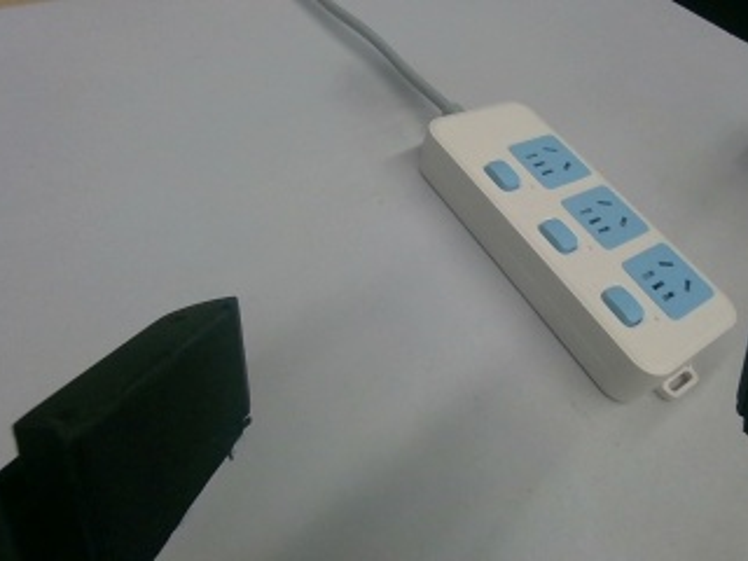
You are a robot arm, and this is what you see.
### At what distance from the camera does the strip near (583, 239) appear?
~9.1 in

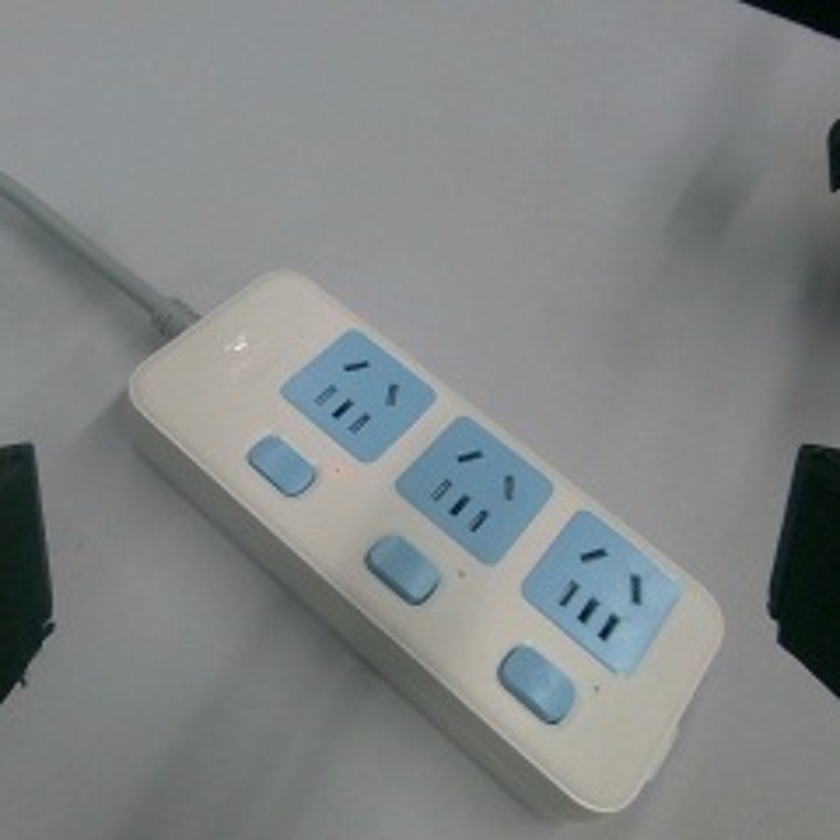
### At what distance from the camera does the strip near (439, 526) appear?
~7.9 in

